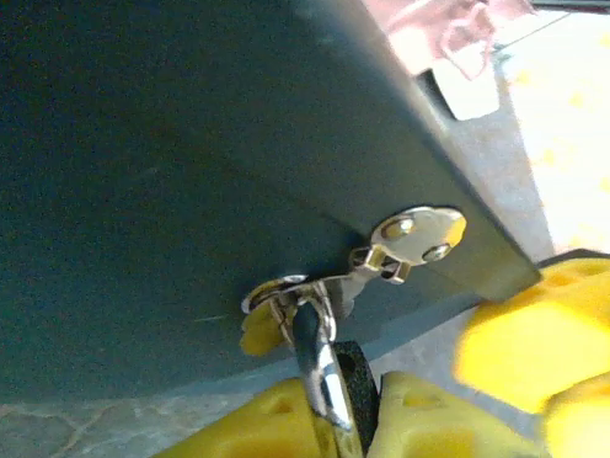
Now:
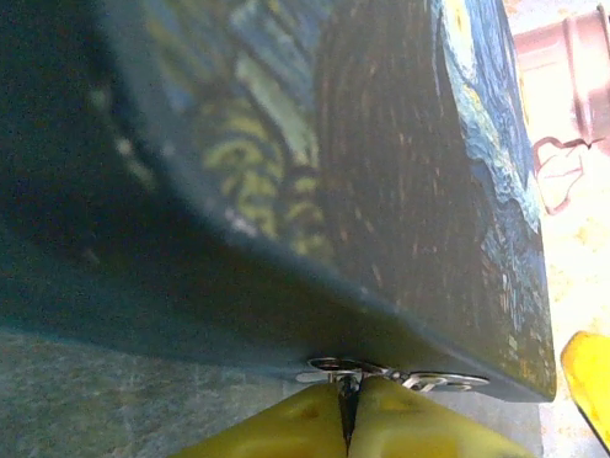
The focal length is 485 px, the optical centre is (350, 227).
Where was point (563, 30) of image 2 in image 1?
out of view
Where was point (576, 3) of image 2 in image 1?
out of view
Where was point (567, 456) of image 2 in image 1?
hidden
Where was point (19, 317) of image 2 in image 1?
out of view
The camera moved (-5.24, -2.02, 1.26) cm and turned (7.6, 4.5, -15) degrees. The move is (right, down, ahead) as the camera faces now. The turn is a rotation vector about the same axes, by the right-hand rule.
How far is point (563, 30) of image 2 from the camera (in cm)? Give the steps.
In image 1: out of view, so can't triangulate
Estimated depth ≈ 26.0 cm
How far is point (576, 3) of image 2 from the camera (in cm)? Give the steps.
In image 1: out of view, so can't triangulate
Estimated depth ≈ 53.2 cm
